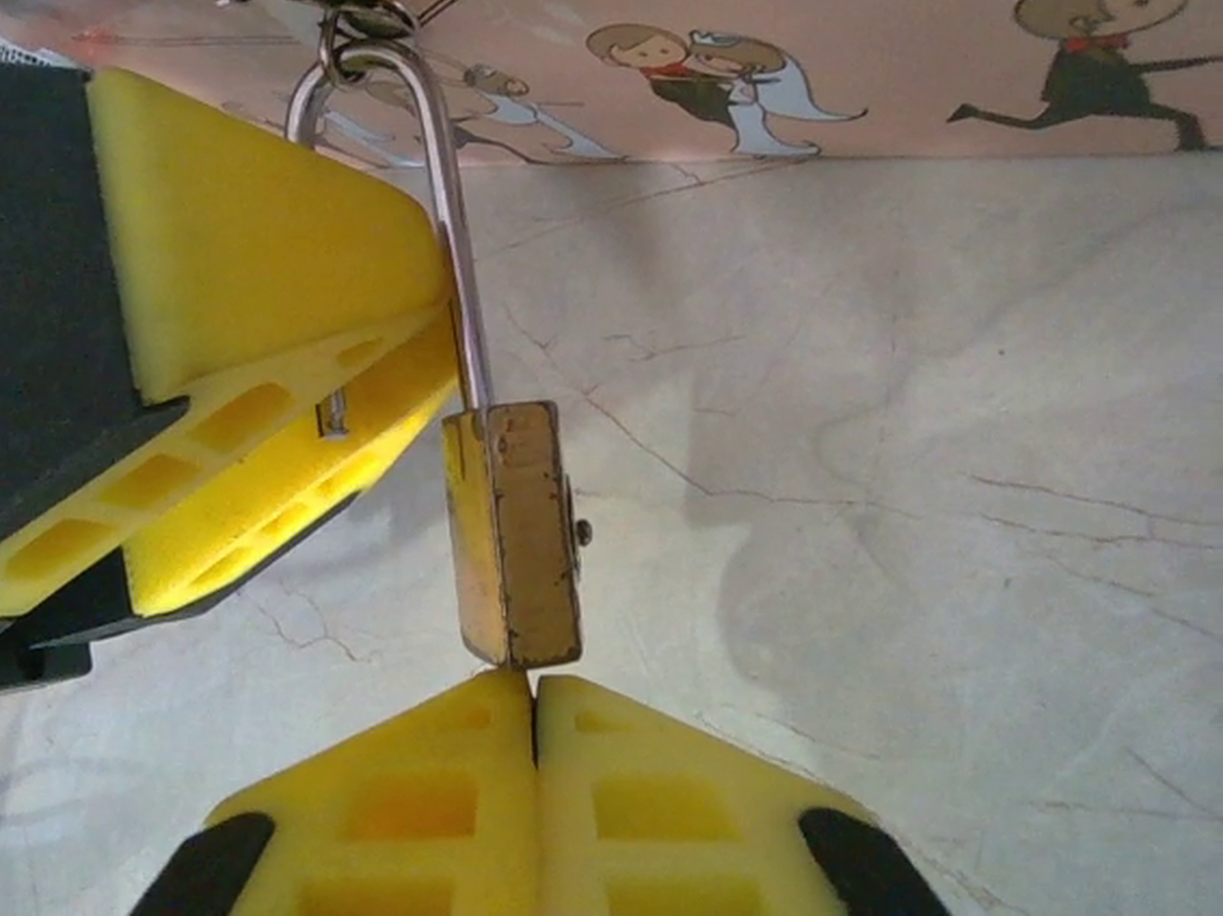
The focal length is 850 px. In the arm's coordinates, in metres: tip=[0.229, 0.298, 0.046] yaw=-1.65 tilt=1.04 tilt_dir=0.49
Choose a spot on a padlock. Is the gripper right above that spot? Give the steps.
Padlock: pixel (515, 528)
Going straight down, the gripper lands at: (710, 717)
Error right in the image ≈ 0.010 m (measured in the arm's xy plane; from this camera angle, the point appears left of the landing spot)
Error up in the image ≈ 0.018 m
Image right, in the arm's axes = (cos(yaw), sin(yaw)) = (cos(-1.65), sin(-1.65)) = (-0.079, -0.997)
Image up, in the arm's axes = (-sin(yaw), cos(yaw)) = (0.997, -0.079)
Move = error right × image right + error up × image up = 0.010 × (-0.079, -0.997) + 0.018 × (0.997, -0.079) = (0.017, -0.011) m
Target = tip + move = (0.229, 0.298) + (0.017, -0.011) = (0.246, 0.287) m
Length of the move = √(0.017² + (-0.011)²) = 0.02025 m
Lined up (within 0.02 m)? 0.02025 ≥ 0.02, so no
